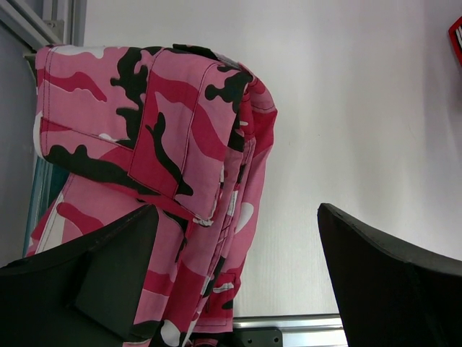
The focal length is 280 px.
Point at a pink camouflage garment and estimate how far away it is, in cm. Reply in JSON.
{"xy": [166, 128], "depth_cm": 28.9}
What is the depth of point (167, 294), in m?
0.30
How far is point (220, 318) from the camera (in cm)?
31.7
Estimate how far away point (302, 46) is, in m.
0.51
